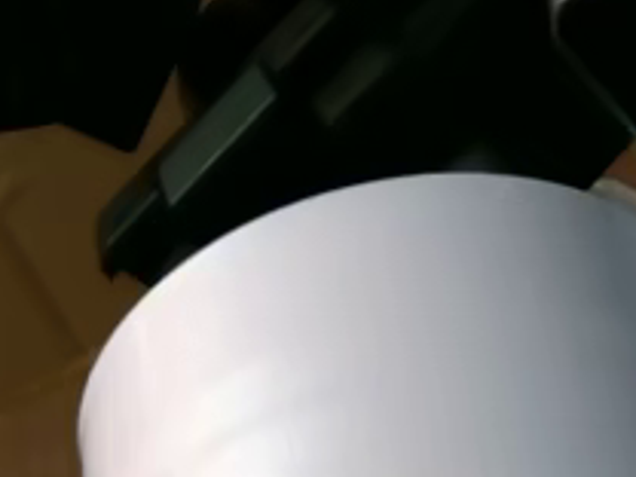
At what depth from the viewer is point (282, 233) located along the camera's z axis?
3.80 inches

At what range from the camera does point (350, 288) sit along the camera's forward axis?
90mm

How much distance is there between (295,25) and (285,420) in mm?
102

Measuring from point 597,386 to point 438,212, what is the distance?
23mm

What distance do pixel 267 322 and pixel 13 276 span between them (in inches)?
34.38

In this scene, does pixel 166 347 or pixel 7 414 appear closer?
pixel 166 347

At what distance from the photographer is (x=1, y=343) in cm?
94.4

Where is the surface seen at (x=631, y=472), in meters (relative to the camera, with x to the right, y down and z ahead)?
(0.026, 0.019, 0.079)

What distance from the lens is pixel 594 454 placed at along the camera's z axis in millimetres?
79

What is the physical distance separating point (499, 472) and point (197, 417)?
0.028 meters

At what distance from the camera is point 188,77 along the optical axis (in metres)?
0.243

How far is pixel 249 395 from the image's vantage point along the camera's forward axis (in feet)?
0.288

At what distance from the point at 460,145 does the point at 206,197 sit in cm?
4.4

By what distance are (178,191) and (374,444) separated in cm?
10.1

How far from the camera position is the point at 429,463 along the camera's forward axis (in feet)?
0.257

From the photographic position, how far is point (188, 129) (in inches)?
7.03

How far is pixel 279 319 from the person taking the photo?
0.091 meters

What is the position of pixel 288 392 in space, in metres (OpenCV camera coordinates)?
(-0.002, 0.013, 0.086)

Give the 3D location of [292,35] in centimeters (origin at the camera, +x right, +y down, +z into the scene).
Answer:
(-0.3, -3.4, 17.2)

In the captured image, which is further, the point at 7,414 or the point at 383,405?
the point at 7,414
